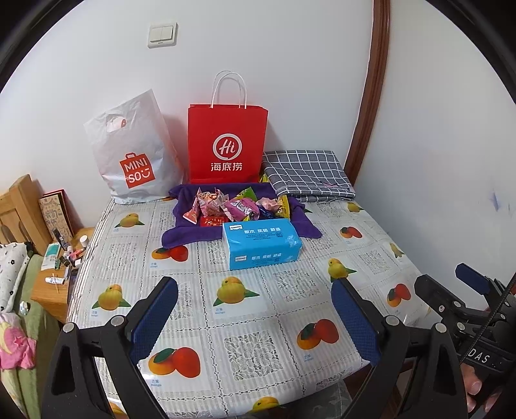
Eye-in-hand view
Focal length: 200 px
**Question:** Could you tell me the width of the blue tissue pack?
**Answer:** 10.0 centimetres

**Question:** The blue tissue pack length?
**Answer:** 15.6 centimetres

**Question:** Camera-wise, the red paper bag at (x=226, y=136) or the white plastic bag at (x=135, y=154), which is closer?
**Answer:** the white plastic bag

